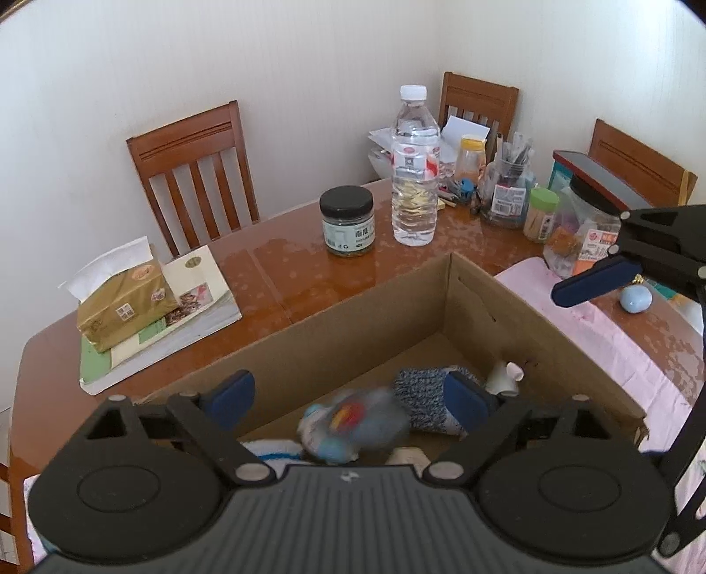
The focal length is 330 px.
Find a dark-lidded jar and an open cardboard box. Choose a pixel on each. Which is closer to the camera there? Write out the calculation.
Dark-lidded jar: at (347, 221), depth ~ 40.7 cm
Open cardboard box: at (353, 318), depth ~ 25.2 cm
Depths: 25.2 < 40.7
Answer: open cardboard box
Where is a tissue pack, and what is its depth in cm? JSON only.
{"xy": [123, 305], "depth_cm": 31.6}
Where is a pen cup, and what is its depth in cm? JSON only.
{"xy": [507, 190], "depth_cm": 43.3}
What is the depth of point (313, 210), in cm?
55.2
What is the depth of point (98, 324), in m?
0.302
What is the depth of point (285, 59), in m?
0.891
